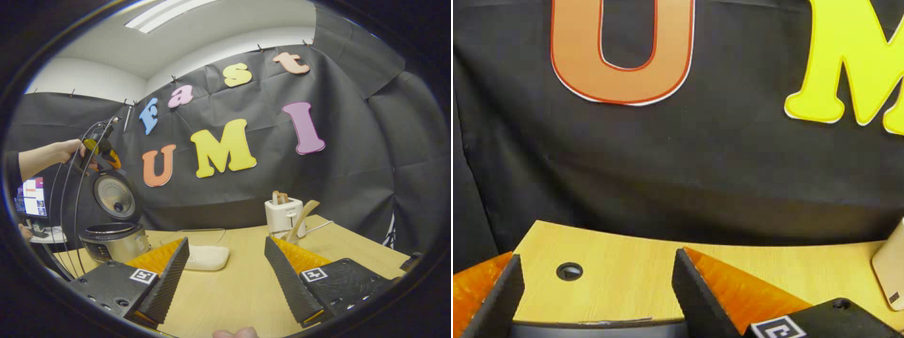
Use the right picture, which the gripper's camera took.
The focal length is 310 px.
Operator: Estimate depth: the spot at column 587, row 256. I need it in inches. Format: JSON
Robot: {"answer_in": 23.6}
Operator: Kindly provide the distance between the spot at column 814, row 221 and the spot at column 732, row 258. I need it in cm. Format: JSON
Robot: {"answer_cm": 19.5}
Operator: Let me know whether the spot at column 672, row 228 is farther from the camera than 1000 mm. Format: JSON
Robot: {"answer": false}
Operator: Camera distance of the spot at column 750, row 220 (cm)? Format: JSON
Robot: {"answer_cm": 62.0}
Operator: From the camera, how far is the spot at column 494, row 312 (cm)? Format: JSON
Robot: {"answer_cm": 9.0}
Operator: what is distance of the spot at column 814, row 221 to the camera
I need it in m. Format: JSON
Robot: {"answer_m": 0.598}
